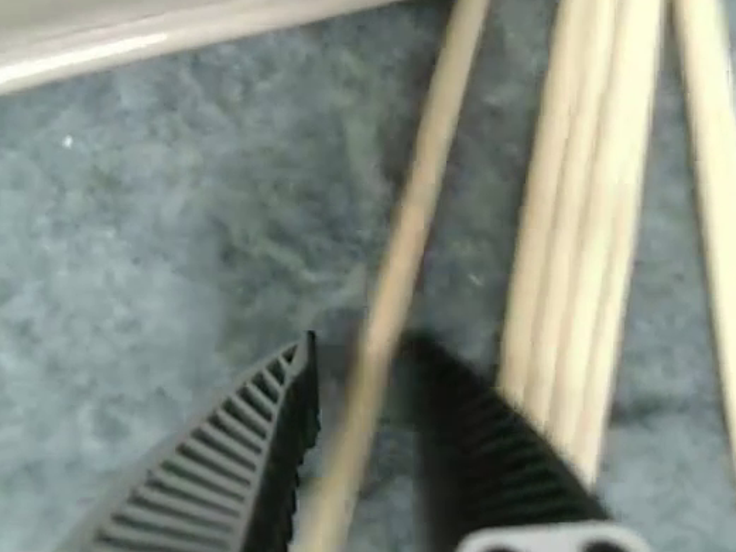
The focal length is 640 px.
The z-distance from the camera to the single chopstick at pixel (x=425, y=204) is 0.12 m.
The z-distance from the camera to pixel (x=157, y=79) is 0.12 m.
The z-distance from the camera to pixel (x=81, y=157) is 0.12 m.
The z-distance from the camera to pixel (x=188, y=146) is 0.12 m.
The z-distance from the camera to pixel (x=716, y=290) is 0.13 m.
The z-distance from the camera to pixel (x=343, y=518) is 0.13 m.
